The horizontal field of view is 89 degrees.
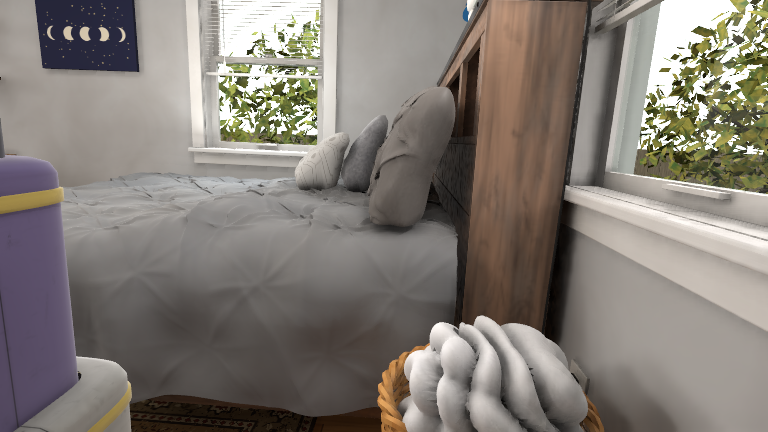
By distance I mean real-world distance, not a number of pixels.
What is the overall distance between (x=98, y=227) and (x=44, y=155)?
2.13 metres

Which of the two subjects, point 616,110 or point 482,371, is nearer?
point 482,371

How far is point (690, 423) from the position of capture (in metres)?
0.58

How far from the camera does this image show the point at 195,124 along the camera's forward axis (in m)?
2.49

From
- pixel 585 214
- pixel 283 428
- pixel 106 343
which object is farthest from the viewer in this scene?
pixel 283 428

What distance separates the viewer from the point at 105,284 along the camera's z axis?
0.98 metres

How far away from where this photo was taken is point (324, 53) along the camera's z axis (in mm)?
2366

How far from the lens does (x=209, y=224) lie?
1056 millimetres

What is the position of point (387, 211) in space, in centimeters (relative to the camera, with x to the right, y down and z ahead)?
(0.9, -1.1, 99.7)

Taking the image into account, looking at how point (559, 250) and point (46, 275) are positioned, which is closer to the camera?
point (46, 275)

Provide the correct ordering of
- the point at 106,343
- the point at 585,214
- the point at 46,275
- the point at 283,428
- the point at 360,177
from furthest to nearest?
the point at 360,177, the point at 283,428, the point at 106,343, the point at 585,214, the point at 46,275

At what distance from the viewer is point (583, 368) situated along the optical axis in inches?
36.01

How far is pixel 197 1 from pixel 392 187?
7.086 feet

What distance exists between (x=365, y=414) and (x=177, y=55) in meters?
2.40

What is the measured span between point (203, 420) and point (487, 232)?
111.9 cm

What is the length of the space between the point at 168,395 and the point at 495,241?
99.0cm

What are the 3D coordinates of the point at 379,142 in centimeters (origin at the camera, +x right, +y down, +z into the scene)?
(-1.8, -30.1, 161.1)

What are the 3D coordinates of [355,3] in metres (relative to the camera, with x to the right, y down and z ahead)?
(-0.168, -1.254, 2.319)

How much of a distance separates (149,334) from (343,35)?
1967 mm

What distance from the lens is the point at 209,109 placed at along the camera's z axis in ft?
8.31

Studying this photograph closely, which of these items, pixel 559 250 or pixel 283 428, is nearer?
pixel 559 250

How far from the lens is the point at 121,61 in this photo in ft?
8.01

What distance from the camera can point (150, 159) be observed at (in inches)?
101.19
